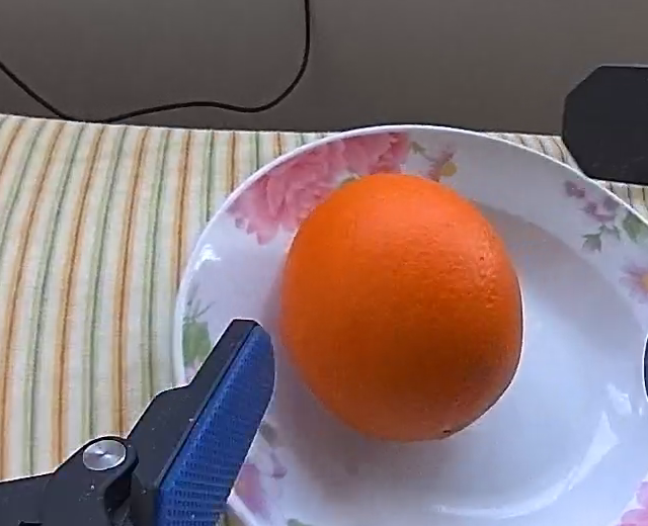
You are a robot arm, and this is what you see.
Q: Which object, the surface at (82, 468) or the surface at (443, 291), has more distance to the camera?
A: surface at (443, 291)
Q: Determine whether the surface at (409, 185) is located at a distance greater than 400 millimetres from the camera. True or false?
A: false
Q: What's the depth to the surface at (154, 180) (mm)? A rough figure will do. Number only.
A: 236
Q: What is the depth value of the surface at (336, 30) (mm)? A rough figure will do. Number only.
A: 446
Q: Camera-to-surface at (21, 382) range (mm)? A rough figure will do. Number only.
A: 179
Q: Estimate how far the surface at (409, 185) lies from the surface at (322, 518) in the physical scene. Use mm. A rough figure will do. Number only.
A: 89
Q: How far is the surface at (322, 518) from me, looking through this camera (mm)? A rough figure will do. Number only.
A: 148
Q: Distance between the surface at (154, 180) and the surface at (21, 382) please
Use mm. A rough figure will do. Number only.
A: 96
